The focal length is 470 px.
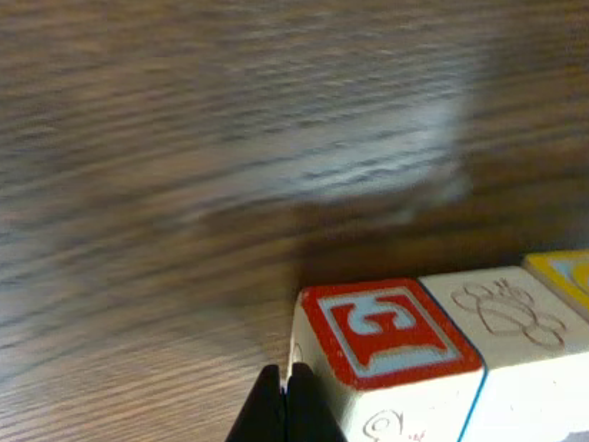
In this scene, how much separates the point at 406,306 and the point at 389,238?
0.02 m

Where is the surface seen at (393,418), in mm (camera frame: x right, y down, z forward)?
(18, 36, 83)

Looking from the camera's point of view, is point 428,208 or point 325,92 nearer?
point 325,92

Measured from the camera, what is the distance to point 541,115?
10.5 centimetres

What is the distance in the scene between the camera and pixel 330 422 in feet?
0.23

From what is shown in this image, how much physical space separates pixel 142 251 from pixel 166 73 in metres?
0.03

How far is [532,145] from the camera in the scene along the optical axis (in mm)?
108

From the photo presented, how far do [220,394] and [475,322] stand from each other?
6.1 cm

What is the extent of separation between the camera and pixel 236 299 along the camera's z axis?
100mm

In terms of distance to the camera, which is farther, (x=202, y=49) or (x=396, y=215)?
(x=396, y=215)

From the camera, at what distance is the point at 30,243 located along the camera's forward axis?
0.259 feet

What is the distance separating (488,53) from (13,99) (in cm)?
8.5

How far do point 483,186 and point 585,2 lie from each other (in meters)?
0.04

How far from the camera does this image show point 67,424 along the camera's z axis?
10.0 centimetres

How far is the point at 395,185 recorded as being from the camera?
10.0 cm

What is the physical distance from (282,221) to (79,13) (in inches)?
1.96

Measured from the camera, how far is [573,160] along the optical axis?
0.380 feet

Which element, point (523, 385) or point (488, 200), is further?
point (488, 200)

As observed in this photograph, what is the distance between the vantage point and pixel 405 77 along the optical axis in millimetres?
89

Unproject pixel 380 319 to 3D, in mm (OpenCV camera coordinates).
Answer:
(18, 20, 94)

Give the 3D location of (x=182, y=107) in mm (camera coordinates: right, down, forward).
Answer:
(-19, -19, 77)
